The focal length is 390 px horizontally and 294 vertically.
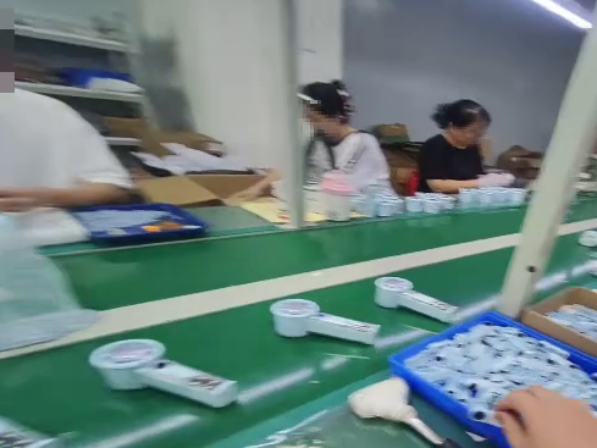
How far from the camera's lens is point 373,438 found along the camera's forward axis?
0.38m

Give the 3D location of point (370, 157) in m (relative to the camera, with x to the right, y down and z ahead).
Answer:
(0.313, -0.388, 1.829)

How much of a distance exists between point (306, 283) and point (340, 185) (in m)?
0.62

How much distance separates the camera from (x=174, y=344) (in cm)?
64.2

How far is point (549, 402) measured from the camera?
0.27 metres

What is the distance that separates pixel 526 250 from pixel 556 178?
0.14 metres

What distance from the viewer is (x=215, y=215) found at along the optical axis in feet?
4.14

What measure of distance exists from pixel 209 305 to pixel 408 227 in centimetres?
92.5

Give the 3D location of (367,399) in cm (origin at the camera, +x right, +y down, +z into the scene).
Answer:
(6.5, 26.2, 41.2)

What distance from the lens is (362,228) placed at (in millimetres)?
1306

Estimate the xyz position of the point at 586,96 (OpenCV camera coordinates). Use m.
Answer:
(0.323, -0.207, 0.416)

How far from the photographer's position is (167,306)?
2.302 feet

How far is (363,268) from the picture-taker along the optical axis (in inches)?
31.42

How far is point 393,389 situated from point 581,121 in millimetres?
489

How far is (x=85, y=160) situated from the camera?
50.62 inches

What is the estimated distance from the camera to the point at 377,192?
4.371 ft
